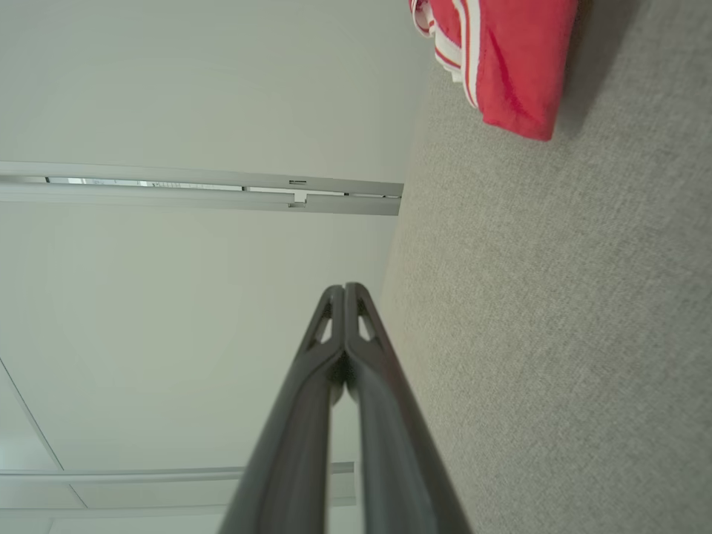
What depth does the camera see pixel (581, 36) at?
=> 16.6 cm
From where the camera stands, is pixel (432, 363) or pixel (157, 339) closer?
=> pixel (432, 363)
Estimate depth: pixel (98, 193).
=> 64.8 cm
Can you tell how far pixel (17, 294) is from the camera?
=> 70.7 cm
